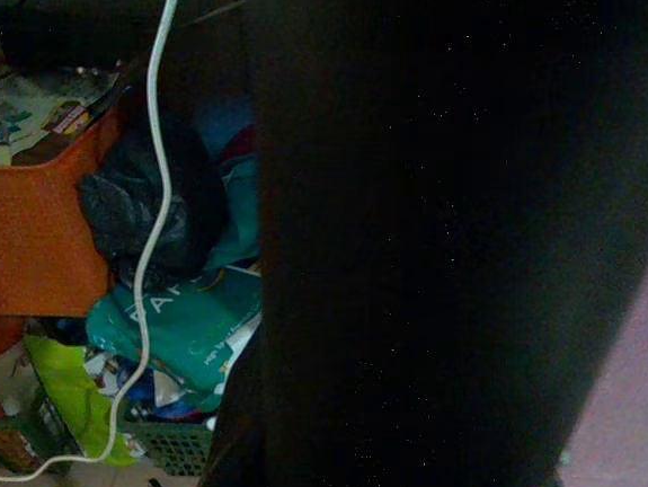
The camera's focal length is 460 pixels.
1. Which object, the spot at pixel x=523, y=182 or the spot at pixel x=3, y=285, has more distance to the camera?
spot at pixel x=3, y=285
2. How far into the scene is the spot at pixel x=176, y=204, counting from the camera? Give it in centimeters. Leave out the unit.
47.1
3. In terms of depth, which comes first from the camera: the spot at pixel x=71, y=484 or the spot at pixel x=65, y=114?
spot at pixel x=65, y=114
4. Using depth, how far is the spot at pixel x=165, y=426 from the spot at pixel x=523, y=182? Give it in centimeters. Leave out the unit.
71.0
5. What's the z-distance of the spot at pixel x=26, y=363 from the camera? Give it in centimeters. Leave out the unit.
67.3
